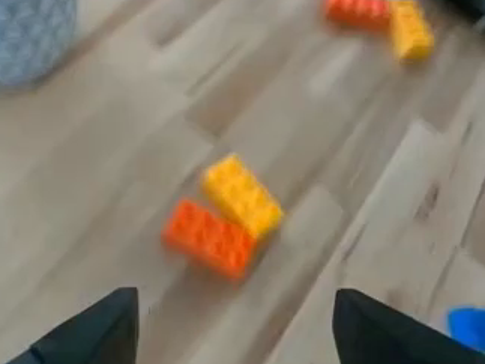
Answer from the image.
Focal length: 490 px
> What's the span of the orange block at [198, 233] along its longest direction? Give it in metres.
0.065 m
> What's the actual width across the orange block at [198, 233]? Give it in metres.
0.034 m
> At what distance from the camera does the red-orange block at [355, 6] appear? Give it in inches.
19.6 in
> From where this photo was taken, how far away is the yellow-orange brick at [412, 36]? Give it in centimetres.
50.0 cm
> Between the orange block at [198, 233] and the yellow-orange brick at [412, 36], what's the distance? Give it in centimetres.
33.4 cm
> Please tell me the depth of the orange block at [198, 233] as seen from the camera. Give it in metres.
0.350 m
